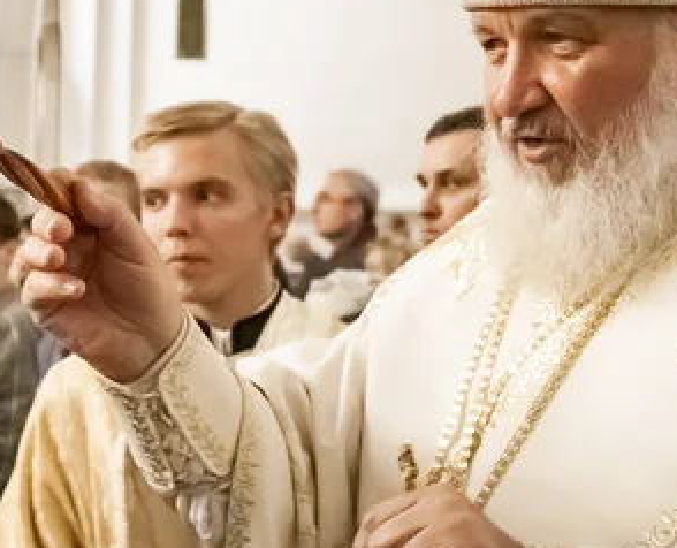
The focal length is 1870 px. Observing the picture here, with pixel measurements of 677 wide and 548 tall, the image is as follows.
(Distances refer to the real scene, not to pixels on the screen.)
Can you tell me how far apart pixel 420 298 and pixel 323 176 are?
210 inches

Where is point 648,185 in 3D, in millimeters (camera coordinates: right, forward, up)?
(440, 2676, 126)

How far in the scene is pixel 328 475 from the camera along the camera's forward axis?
2666mm

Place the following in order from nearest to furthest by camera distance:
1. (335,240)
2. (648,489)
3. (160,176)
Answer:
(648,489) → (160,176) → (335,240)

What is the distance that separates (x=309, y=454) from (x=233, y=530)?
208mm

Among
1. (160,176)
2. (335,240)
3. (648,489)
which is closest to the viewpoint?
(648,489)

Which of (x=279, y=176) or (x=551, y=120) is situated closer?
(x=551, y=120)

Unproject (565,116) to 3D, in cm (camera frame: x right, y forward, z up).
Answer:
(32, 267, 22)

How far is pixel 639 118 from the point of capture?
8.75ft

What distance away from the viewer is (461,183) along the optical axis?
4.25 metres

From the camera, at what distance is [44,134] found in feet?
21.9

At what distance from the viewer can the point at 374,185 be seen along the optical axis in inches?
315

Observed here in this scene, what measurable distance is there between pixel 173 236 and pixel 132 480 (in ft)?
3.81

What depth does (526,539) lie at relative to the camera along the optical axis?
255 cm

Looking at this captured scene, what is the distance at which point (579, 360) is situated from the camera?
2.66 meters

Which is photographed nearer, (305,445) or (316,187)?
(305,445)

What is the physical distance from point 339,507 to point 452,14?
5.80 meters

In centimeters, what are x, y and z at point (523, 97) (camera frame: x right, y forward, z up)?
(26, 264, 25)

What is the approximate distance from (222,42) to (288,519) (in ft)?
18.9

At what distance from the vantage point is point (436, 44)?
8241 mm

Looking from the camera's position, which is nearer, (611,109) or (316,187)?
(611,109)

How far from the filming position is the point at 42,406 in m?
3.47

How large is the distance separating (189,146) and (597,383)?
1381 mm
